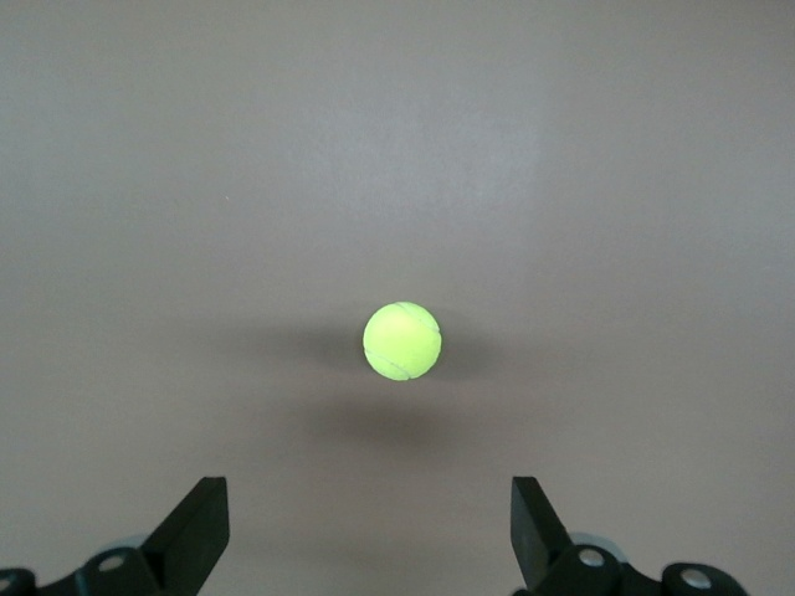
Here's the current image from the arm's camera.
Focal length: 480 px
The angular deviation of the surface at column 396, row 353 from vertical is 77°.
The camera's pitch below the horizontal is 83°.
